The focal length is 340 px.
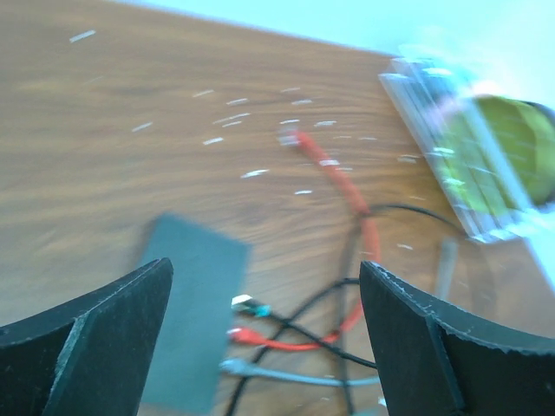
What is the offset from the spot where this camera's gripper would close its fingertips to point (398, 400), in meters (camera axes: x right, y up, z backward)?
(0.042, -0.032, 0.049)

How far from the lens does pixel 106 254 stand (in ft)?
1.014

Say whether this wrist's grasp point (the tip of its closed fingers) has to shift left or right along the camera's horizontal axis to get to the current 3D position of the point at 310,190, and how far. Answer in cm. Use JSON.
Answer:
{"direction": "right", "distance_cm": 4.6}

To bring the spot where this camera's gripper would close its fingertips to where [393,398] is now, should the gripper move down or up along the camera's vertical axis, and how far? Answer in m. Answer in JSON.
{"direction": "down", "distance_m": 0.034}

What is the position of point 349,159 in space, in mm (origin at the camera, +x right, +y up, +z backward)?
(104, 79, -528)

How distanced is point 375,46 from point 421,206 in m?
0.375

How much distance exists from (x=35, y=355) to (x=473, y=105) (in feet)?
2.045

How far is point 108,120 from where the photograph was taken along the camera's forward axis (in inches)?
14.40

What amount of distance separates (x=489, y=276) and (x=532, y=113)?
27.2cm

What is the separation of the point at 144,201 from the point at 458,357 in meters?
0.334

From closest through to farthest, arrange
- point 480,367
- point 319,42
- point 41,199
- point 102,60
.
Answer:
point 480,367
point 41,199
point 102,60
point 319,42

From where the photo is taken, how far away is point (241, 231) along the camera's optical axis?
0.386 m

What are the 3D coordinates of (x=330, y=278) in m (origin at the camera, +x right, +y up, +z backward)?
(0.059, -0.084, -0.417)

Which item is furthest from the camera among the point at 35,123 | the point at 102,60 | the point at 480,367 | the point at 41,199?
the point at 102,60

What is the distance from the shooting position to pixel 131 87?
1.299 ft

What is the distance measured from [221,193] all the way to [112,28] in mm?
254

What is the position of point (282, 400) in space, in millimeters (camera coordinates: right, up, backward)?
(-1, -187, -329)

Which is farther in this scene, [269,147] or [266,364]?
[269,147]

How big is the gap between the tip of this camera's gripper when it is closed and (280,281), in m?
0.241

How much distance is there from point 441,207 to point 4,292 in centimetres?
60.3

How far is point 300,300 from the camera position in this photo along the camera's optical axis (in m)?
0.385

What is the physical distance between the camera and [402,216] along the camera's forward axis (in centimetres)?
53.2

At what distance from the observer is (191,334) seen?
291 mm

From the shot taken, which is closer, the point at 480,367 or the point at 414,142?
the point at 480,367

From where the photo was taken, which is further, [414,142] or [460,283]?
[414,142]

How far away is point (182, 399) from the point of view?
0.882 feet

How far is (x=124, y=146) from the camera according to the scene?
1.185 ft
